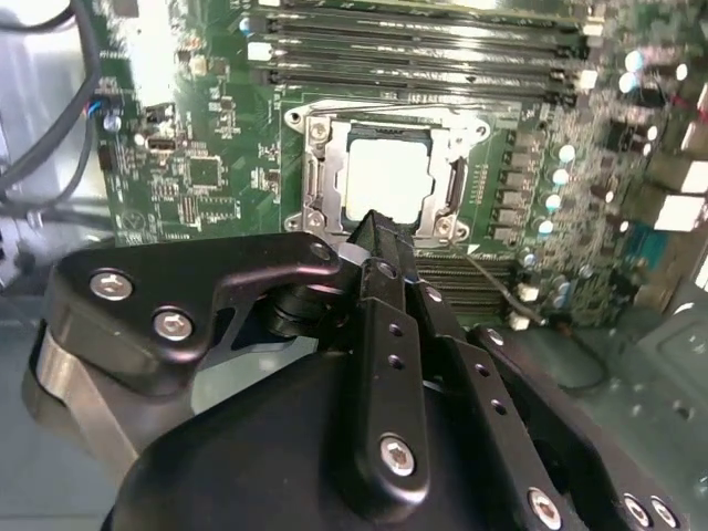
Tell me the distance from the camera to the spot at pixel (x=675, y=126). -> 221 mm
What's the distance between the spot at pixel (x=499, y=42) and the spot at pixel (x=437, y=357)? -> 170 mm
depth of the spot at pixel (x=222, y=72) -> 206 mm
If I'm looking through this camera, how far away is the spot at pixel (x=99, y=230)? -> 253 mm
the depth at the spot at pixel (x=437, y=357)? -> 105 mm
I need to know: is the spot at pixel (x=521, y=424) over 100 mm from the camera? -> no
